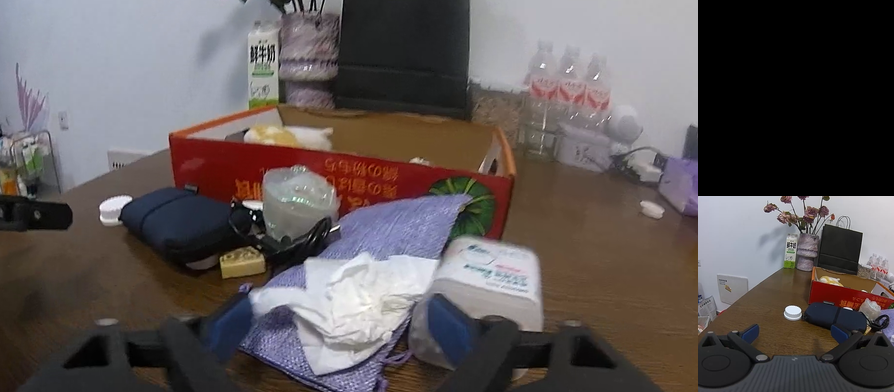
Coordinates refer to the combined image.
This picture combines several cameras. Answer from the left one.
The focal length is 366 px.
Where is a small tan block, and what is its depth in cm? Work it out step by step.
Pixel: (242, 263)
Edge pixels: (220, 266), (265, 259)
Span in pixels = sqrt((265 - 220)^2 + (266 - 259)^2) = 46 px
True span ≈ 3.3 cm
Distance from the camera = focal length * true span / span in pixels = 366 * 3.3 / 46 = 26.3 cm
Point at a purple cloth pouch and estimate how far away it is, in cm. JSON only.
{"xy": [389, 232], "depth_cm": 20.7}
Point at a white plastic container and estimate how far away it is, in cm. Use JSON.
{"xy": [487, 285], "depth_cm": 17.7}
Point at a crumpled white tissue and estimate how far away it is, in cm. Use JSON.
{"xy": [360, 300], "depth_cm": 16.4}
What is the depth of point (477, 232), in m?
0.27
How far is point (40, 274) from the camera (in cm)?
23.6
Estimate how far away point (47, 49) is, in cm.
119.9
